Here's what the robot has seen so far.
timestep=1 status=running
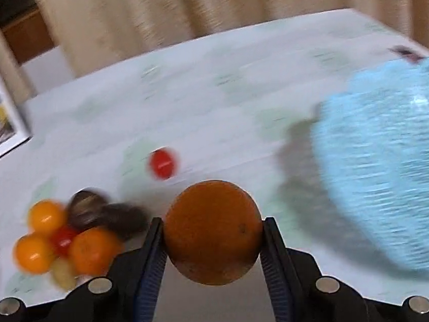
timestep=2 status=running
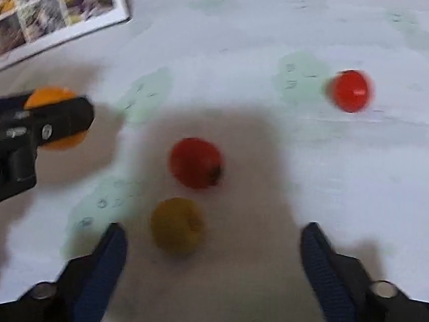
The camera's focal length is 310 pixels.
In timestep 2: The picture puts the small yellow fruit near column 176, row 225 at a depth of 13.5 centimetres.
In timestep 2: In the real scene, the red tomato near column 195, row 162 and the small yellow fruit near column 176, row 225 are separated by 3.5 centimetres, point to point.
